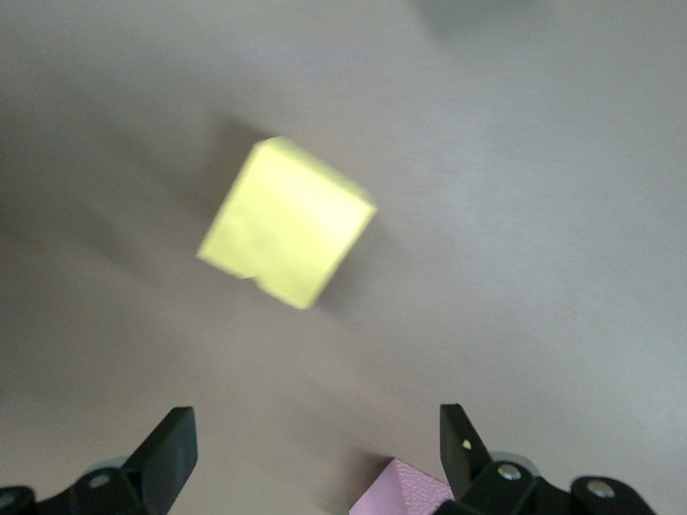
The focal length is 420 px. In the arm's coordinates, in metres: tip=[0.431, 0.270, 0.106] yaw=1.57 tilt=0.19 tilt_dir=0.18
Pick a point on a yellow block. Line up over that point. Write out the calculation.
Yellow block: at (290, 219)
Where the gripper would land: (321, 301)
Offset right in the picture ≈ -0.012 m
Offset up in the picture ≈ 0.068 m
Picture right, in the arm's axes = (cos(yaw), sin(yaw)) = (cos(1.57), sin(1.57)) = (0.001, 1.000)
Picture up, in the arm's axes = (-sin(yaw), cos(yaw)) = (-1.000, 0.001)
Move = offset right × picture right + offset up × picture up = -0.012 × (0.001, 1.000) + 0.068 × (-1.000, 0.001) = (-0.068, -0.012) m
Target = tip + move = (0.431, 0.270) + (-0.068, -0.012) = (0.363, 0.258) m
Distance to move = √((-0.068)² + (-0.012)²) = 0.069 m
Lined up already (within 0.02 m)? 0.069 ≥ 0.02, so no
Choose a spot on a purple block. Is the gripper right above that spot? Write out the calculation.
Purple block: at (404, 490)
Where the gripper would land: (321, 301)
Offset right in the picture ≈ 0.054 m
Offset up in the picture ≈ -0.131 m
Picture right, in the arm's axes = (cos(yaw), sin(yaw)) = (cos(1.57), sin(1.57)) = (0.001, 1.000)
Picture up, in the arm's axes = (-sin(yaw), cos(yaw)) = (-1.000, 0.001)
Move = offset right × picture right + offset up × picture up = 0.054 × (0.001, 1.000) + (-0.131) × (-1.000, 0.001) = (0.131, 0.054) m
Target = tip + move = (0.431, 0.270) + (0.131, 0.054) = (0.562, 0.324) m
Distance to move = √(0.131² + 0.054²) = 0.142 m
Lined up (within 0.02 m)? 0.142 ≥ 0.02, so no
